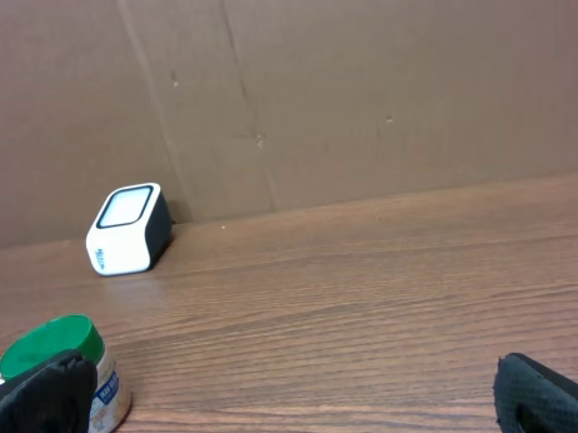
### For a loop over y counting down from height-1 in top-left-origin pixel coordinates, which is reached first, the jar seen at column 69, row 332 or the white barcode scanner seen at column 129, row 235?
the jar

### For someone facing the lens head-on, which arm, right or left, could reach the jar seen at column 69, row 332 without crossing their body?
right

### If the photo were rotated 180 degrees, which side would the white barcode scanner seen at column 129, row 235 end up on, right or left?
right

